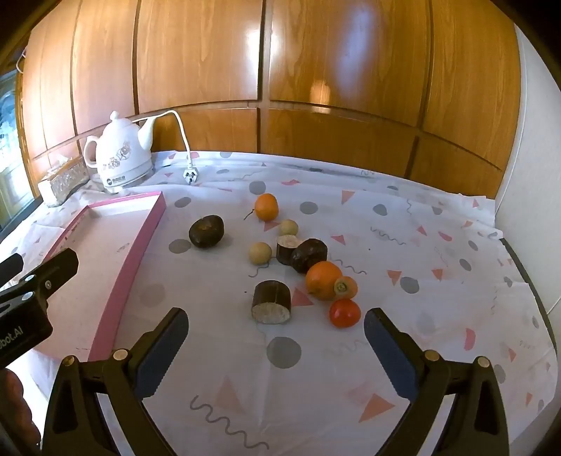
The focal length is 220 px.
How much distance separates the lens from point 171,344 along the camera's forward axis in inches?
3.25

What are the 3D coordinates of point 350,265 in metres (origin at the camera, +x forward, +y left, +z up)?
(0.265, -0.096, -0.026)

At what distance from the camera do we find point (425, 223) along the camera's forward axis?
1.153 feet

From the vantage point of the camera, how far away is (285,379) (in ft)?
0.495

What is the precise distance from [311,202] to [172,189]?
0.261m

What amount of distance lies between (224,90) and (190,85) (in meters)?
0.098

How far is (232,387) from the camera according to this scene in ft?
0.465

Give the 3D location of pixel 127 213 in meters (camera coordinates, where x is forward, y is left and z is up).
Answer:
(0.322, 0.267, 0.056)

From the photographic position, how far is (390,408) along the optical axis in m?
0.124

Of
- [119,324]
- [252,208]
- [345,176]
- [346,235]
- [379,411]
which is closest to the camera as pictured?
[379,411]

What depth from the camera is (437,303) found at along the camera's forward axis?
21.2cm

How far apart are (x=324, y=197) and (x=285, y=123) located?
0.225 m

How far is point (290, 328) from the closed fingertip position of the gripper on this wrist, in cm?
7.6

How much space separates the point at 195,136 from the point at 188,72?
0.606 ft

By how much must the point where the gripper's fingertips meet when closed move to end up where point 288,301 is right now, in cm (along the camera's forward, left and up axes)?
(5.7, -1.0, -1.4)

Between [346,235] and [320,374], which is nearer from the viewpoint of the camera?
[320,374]

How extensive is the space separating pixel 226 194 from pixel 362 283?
263 mm

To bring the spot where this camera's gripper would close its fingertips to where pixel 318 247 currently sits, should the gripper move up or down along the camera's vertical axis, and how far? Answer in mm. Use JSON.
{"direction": "up", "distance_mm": 33}

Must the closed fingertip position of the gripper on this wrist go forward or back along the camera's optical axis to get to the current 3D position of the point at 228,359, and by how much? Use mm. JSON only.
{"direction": "forward", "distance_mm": 32}

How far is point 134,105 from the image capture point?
0.435 metres

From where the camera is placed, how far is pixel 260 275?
0.242 meters

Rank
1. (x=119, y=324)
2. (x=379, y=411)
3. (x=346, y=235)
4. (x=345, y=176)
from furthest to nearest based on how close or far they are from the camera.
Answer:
1. (x=345, y=176)
2. (x=346, y=235)
3. (x=119, y=324)
4. (x=379, y=411)

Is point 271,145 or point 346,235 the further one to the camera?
point 271,145

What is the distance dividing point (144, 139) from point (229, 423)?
21.58 inches

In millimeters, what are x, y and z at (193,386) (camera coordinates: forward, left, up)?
(138, 67, -115)

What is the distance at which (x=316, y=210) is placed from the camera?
35.6cm

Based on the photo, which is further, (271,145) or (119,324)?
(271,145)
